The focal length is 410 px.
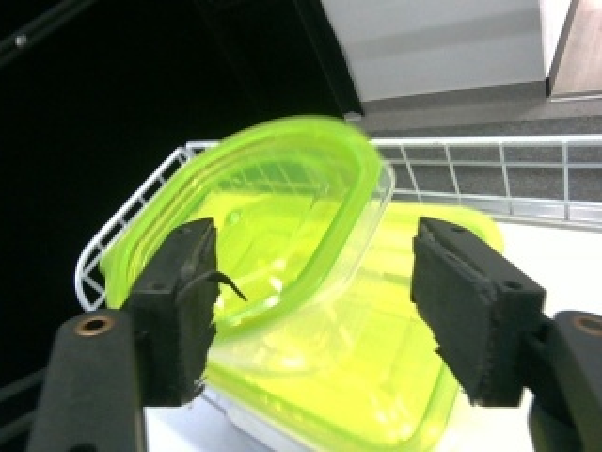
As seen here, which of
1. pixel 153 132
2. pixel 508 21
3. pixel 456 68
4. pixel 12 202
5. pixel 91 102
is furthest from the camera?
pixel 456 68

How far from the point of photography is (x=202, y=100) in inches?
50.94

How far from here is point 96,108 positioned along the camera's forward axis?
106.5 cm

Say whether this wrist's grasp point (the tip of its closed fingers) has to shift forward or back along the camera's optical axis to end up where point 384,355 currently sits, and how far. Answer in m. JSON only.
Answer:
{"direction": "forward", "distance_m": 0.038}

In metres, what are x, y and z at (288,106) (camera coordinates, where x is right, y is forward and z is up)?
(-0.044, 1.425, 0.417)

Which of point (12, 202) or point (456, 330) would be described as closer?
point (456, 330)

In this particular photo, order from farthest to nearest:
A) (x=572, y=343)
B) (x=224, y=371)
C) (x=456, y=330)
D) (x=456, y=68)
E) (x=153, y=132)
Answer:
(x=456, y=68) → (x=153, y=132) → (x=224, y=371) → (x=456, y=330) → (x=572, y=343)

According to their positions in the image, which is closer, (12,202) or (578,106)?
(12,202)

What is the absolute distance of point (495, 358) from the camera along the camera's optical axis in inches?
2.93

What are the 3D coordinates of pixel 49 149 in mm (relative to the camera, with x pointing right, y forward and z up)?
(-635, 996, 193)

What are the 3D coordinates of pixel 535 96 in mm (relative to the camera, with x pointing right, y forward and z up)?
(855, 1530, 472)

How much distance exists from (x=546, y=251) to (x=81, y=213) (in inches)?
44.41

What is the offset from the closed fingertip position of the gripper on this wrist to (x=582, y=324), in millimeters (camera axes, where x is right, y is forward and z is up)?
(42, -45, -8)

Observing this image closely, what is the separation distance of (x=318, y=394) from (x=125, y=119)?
1157 millimetres

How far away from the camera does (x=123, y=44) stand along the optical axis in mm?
1087

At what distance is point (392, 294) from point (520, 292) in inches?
4.05

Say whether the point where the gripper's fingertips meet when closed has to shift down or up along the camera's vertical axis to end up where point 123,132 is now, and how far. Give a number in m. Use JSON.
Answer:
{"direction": "up", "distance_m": 0.272}

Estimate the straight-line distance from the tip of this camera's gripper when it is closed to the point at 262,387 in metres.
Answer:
0.074

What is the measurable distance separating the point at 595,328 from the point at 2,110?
115.8 centimetres

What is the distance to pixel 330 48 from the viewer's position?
1.715m

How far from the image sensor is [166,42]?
1.175 metres

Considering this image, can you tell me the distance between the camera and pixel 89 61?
3.392 feet

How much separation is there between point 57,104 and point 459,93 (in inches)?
56.92

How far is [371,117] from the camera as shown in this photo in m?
1.888

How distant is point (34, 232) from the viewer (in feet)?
3.264

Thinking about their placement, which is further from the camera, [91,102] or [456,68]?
[456,68]

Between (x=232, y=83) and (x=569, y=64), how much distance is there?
4.093ft
